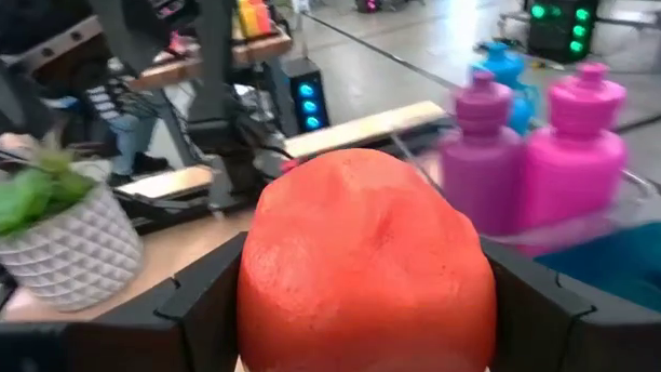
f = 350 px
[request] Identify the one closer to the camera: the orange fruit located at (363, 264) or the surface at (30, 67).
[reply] The orange fruit located at (363, 264).
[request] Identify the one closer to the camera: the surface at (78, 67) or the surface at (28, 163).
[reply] The surface at (78, 67).
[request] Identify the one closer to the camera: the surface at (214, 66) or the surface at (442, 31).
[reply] The surface at (214, 66).
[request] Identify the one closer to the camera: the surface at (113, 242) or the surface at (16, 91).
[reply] The surface at (16, 91).
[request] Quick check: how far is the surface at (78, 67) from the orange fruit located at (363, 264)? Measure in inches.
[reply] About 10.0 inches.
